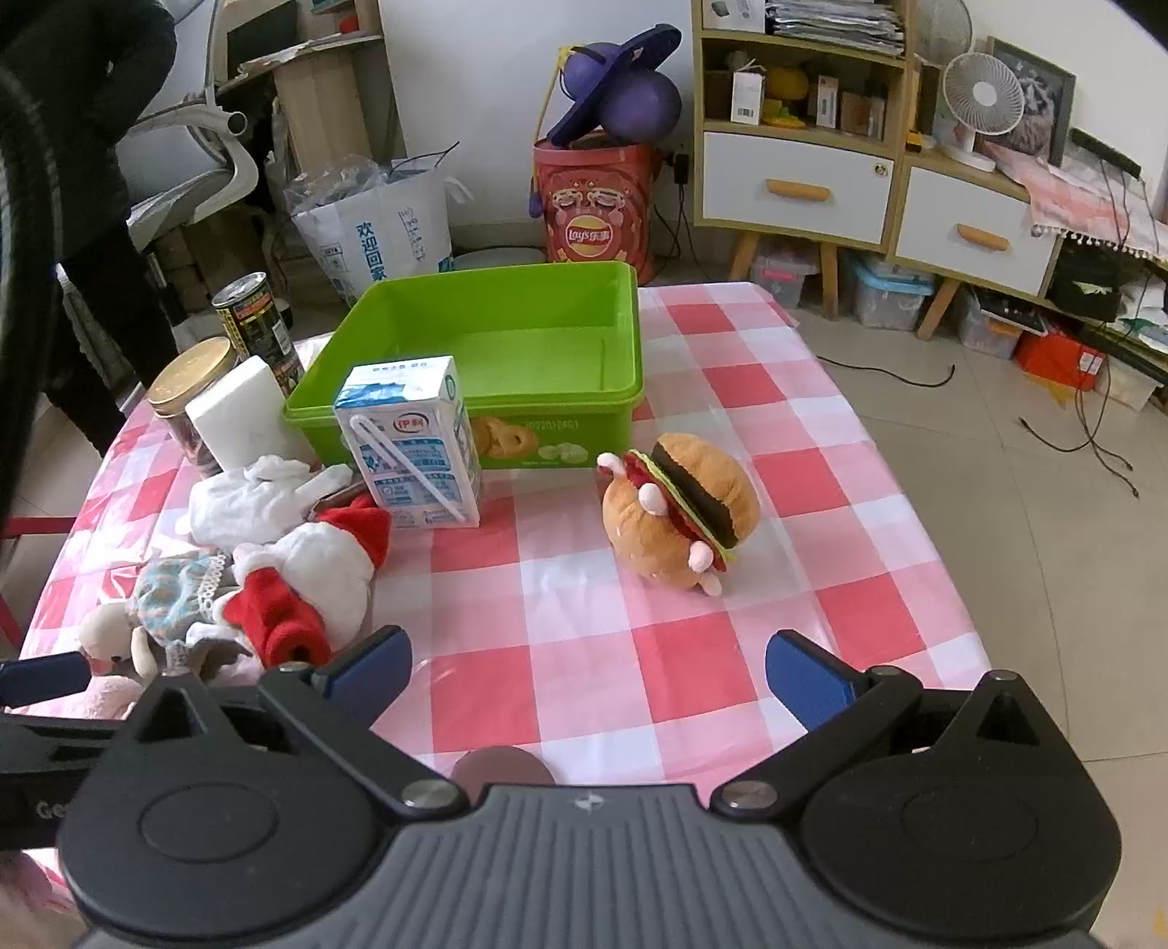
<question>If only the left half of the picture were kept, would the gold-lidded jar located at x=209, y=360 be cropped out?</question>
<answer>no</answer>
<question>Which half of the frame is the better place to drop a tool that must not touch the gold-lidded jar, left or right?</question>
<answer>right</answer>
